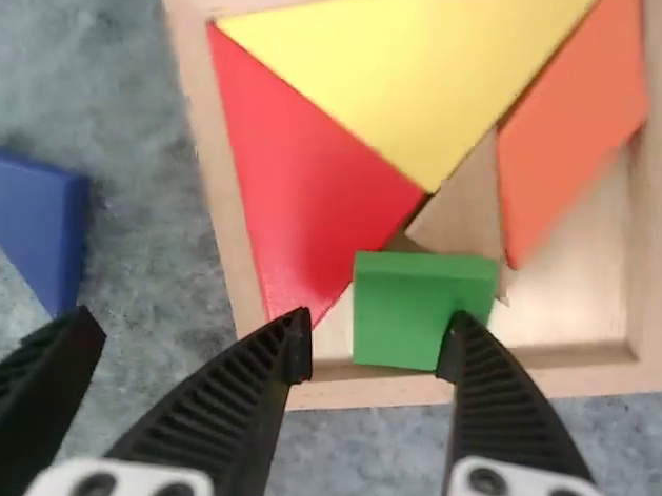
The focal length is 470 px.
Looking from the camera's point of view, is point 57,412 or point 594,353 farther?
point 594,353

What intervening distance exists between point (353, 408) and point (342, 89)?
0.317 ft

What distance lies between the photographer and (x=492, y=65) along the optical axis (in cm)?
11.2

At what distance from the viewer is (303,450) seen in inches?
6.24

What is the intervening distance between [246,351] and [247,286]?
1.36 inches

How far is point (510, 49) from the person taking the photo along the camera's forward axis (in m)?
0.11

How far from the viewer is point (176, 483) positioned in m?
0.07

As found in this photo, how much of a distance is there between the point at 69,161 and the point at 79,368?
6.9 centimetres

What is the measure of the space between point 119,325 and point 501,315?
119 mm

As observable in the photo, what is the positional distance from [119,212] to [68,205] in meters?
0.01

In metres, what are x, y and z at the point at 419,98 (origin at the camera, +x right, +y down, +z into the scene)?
(0.022, -0.037, 0.116)

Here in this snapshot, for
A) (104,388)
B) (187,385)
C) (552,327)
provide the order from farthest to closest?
(104,388) > (552,327) > (187,385)

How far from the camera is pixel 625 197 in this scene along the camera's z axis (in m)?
0.12

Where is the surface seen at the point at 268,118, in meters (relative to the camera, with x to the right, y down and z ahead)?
(-0.016, -0.033, 0.122)

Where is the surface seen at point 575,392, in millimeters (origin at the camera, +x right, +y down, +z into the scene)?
(69, 41, 133)

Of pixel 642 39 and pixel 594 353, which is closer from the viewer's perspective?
pixel 642 39

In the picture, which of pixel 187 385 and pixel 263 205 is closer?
pixel 187 385

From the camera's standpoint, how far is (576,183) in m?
0.12

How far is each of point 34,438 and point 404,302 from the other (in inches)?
3.25

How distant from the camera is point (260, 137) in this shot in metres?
0.12

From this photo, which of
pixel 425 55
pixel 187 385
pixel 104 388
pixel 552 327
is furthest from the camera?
pixel 104 388

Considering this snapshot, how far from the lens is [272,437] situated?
102mm

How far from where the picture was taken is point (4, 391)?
8.8 cm
